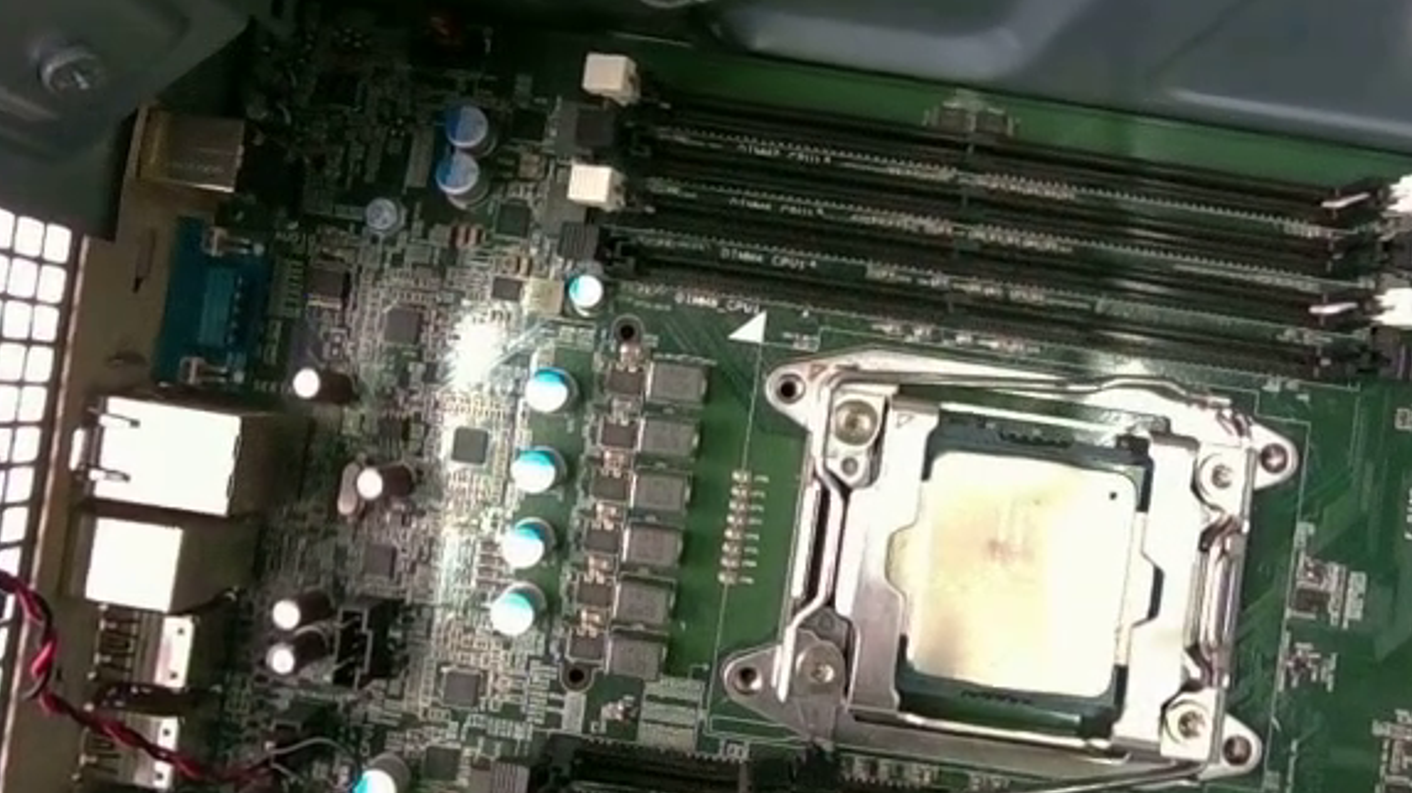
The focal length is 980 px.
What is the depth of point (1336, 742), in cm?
18.5
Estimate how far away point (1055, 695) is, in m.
0.18
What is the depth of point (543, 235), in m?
0.19
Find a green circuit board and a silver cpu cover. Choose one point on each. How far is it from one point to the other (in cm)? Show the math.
Green circuit board: at (1376, 555), depth ≈ 18.7 cm
Silver cpu cover: at (1009, 604), depth ≈ 17.9 cm
Offset across the image ≈ 7.4 cm
Depth offset = 18.7 - 17.9 = 0.8 cm
Straight-line distance = √(offset across the image² + depth offset²) = √(7.4² + 0.8²) = 7.4 cm
